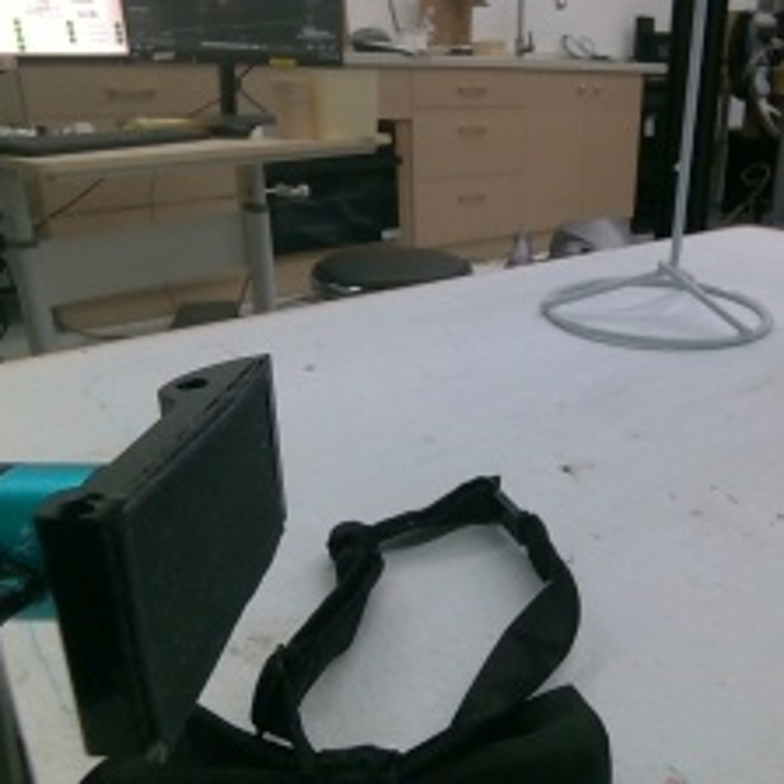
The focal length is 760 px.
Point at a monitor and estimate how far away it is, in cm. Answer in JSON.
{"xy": [229, 5], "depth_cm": 176.5}
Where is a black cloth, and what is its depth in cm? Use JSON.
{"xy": [523, 736], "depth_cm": 14.8}
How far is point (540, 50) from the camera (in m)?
3.43
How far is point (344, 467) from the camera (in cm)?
28.2
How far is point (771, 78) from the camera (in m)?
3.37
